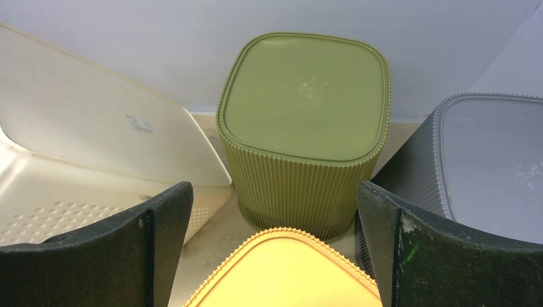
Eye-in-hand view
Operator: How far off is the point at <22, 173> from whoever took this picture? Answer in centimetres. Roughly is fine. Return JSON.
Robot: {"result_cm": 23}
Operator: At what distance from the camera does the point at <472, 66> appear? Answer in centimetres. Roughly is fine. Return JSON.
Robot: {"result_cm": 54}
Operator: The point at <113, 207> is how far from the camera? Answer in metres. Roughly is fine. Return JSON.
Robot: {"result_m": 0.29}
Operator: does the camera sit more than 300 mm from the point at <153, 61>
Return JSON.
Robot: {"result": true}
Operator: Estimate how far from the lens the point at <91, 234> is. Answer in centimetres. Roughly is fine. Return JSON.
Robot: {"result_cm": 8}
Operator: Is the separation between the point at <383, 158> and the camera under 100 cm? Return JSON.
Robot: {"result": true}
